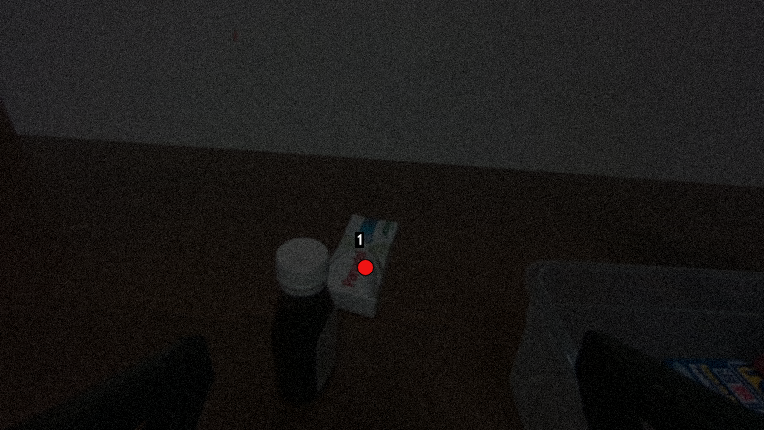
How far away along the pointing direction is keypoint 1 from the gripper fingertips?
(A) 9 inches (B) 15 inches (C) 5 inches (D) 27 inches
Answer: (A)
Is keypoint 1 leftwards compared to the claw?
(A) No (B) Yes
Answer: (B)
